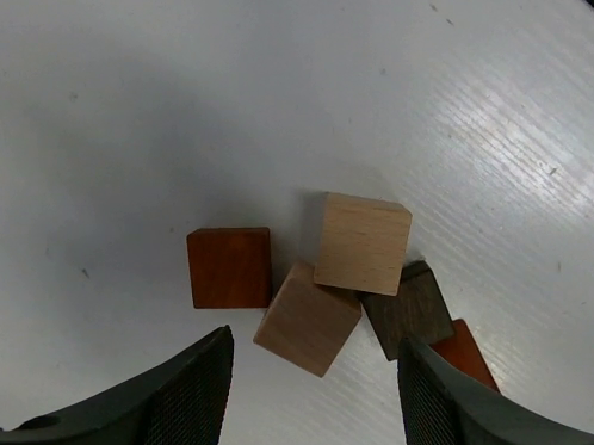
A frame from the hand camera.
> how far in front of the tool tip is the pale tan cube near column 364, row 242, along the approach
3 cm
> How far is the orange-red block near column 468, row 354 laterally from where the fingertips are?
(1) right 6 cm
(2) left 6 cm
(1)
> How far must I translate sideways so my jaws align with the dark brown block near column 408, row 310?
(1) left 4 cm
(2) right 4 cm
(2)
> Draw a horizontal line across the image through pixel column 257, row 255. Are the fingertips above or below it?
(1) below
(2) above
(1)
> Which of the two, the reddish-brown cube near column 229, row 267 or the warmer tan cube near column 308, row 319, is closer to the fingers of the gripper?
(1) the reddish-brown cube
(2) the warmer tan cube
(2)
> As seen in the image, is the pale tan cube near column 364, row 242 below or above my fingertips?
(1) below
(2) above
(2)
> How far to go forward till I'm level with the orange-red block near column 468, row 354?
2 cm
